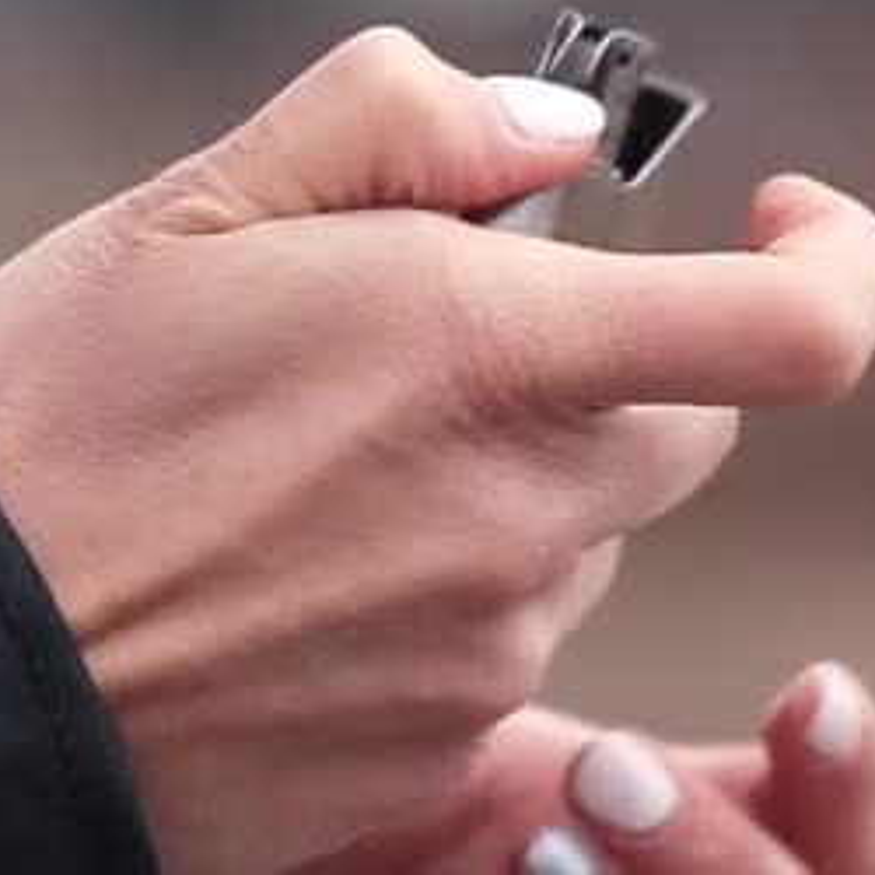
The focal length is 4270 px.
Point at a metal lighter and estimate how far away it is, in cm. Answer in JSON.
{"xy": [621, 138], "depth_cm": 55.7}
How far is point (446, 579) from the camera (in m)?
0.529
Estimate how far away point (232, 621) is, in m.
0.533
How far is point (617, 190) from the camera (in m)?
0.558
